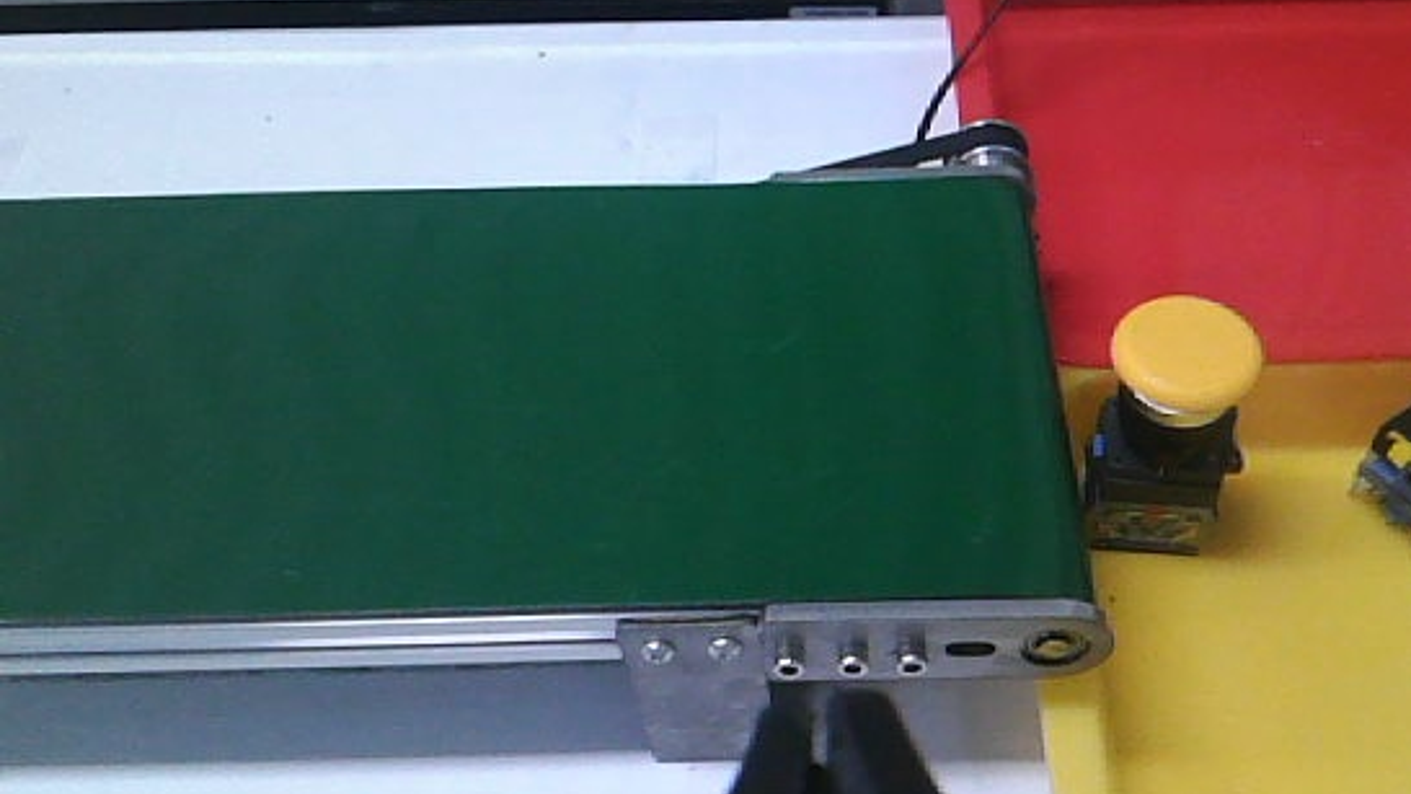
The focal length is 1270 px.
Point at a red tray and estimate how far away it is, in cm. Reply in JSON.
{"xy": [1311, 117], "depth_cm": 50.6}
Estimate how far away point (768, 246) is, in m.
0.366
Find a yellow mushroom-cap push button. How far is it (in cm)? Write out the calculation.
Pixel: (1164, 456)
Endpoints: (1102, 412), (1234, 439)
Span in pixels = sqrt((1234 - 1102)^2 + (439 - 412)^2) = 135 px
Real span: about 3.7 cm
Distance from the camera = focal length * real span / span in pixels = 1270 * 3.7 / 135 = 34.8 cm
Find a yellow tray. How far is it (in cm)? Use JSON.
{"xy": [1352, 766], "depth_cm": 33.4}
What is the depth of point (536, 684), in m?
0.361
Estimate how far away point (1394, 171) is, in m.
0.484
